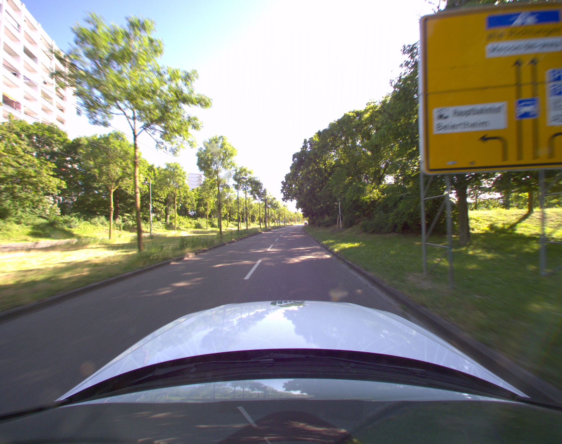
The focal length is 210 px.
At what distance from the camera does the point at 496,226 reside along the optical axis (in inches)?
539

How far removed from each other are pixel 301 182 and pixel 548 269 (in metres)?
28.4

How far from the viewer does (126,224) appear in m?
33.1

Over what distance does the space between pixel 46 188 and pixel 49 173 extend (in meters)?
1.52

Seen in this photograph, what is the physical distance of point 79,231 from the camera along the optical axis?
2514 cm

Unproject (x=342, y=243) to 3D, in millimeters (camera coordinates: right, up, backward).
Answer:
(3157, -1218, -11447)

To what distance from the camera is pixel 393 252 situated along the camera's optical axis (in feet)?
25.2

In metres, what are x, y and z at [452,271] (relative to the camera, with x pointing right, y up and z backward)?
(3.88, -1.16, -4.87)

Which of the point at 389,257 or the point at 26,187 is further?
the point at 26,187

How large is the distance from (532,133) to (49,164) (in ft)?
107

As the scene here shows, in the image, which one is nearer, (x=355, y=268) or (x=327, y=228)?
(x=355, y=268)

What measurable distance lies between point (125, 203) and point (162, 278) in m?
33.0

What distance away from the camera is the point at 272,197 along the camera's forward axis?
4796 centimetres

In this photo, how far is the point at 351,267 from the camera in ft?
22.8

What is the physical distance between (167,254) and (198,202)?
52.0 meters

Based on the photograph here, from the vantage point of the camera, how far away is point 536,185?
8003 millimetres

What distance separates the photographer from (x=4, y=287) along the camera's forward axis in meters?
4.59

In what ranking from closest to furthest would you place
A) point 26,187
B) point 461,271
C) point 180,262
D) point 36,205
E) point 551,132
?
point 551,132
point 461,271
point 180,262
point 26,187
point 36,205

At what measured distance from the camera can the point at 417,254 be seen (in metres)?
7.13

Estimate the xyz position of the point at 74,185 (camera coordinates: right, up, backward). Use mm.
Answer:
(-27910, 4633, -27843)

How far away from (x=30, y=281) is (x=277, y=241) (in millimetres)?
13030

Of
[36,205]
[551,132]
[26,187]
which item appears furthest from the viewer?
[36,205]

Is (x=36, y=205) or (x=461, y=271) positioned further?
(x=36, y=205)
